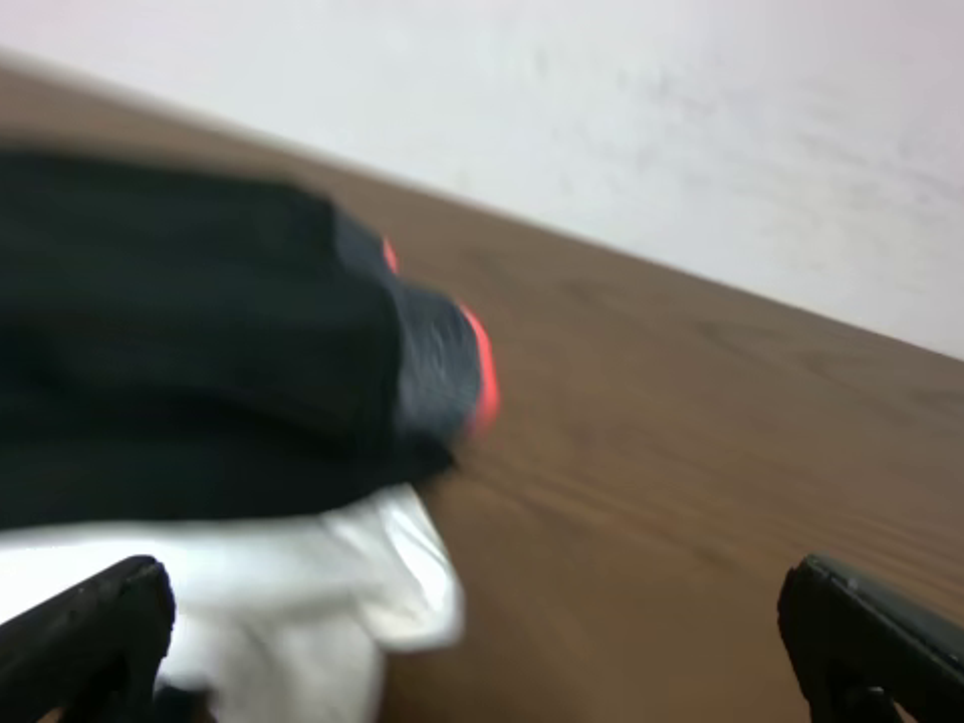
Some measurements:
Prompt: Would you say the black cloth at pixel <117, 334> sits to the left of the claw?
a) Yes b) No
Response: a

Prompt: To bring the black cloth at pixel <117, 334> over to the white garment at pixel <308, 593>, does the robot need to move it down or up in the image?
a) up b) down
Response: b

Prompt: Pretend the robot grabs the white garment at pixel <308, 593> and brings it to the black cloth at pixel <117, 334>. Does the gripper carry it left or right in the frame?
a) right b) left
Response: b

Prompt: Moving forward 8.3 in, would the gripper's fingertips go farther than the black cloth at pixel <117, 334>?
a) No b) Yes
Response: b

